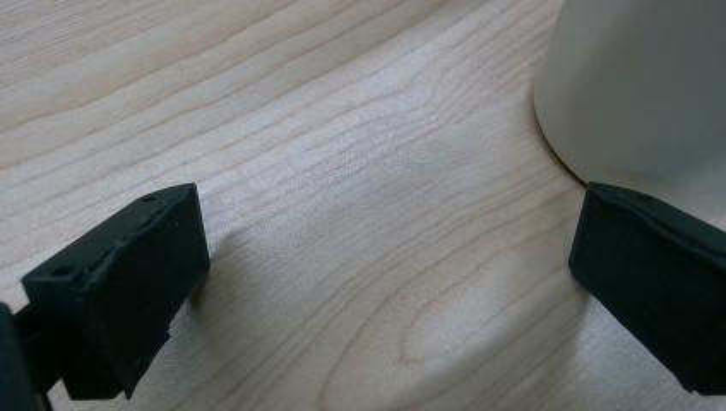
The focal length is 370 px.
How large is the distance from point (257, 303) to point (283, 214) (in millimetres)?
24

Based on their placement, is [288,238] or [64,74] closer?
[288,238]

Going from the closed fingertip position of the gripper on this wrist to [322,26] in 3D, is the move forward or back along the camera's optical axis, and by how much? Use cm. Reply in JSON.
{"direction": "forward", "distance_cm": 2.0}

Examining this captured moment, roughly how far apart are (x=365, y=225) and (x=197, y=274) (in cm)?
4.4

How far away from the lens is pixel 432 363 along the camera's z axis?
0.09 metres

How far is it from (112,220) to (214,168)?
0.132 ft

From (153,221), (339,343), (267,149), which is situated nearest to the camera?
(153,221)

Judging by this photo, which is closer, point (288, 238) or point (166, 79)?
point (288, 238)

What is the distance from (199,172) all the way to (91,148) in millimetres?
35

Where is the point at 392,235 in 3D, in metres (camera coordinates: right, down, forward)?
(0.008, 0.008, 0.099)

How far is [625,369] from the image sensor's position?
0.09 metres

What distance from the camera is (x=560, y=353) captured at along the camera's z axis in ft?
0.29

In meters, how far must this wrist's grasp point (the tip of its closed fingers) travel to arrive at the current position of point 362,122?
0.02

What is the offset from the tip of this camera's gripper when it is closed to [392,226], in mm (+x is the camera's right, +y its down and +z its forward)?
(3, 10, -8)

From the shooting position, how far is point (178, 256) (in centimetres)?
7.5

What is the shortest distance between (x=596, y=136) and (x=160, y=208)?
0.10 m

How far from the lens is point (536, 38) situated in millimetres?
126

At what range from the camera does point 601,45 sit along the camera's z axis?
0.258 feet

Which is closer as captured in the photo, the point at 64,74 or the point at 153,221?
the point at 153,221

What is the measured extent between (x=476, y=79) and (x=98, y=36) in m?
0.13

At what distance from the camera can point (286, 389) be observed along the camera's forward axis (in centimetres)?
8.5

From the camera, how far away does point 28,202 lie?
0.10 metres

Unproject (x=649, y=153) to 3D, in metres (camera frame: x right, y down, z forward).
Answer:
(0.064, -0.012, 0.083)

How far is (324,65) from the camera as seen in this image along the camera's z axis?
12.1cm

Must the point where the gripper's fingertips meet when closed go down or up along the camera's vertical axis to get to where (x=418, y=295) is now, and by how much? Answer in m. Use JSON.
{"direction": "down", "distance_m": 0.027}

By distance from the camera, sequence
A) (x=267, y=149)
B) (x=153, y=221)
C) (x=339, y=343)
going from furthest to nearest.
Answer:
(x=267, y=149) > (x=339, y=343) > (x=153, y=221)

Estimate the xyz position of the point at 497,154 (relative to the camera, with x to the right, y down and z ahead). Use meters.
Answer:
(0.039, -0.015, 0.108)
